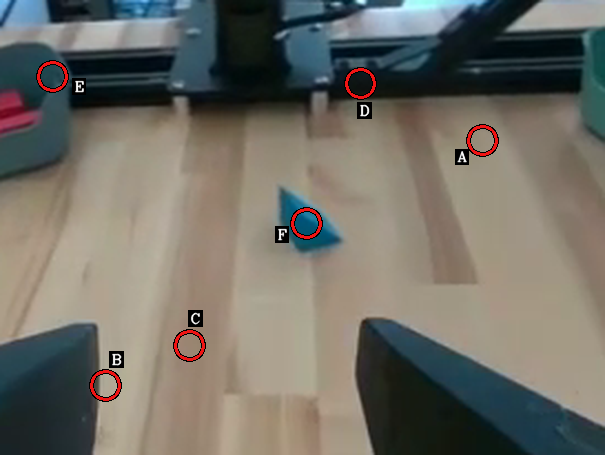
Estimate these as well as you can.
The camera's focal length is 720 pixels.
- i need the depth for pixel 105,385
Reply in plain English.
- Roughly 34.1 cm from the viewpoint.
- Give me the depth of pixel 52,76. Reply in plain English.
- 51.7 cm.
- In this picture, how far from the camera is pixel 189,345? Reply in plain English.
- Roughly 36.5 cm.
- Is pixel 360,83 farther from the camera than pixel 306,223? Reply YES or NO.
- YES
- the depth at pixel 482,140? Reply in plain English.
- That's 52.9 cm.
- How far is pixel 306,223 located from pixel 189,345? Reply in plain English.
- Best guess: 10.7 cm.
